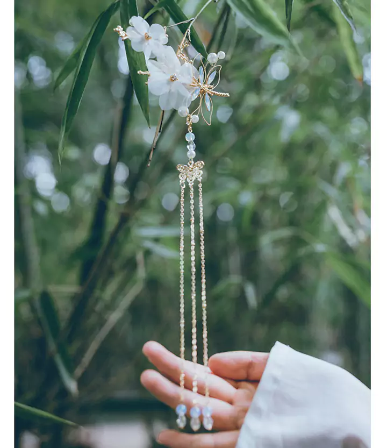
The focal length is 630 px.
For this image, determine the depth of the spot at (206, 147).
About 80.9 cm.
The bamboo leaf at (55, 341) and the long tassel chain: which one is nearer to the camera?
The long tassel chain.
Camera-to-spot at (351, 50) range?
About 55.9 cm.
Need depth of the spot at (54, 335) from the camera.
About 62.0 cm.
Kindly provide the distance between the spot at (73, 226) and the long tassel chain at (191, 176).
About 38.5 cm.
Distance of the spot at (73, 226) from camera < 50 cm? Answer yes or no.
No.
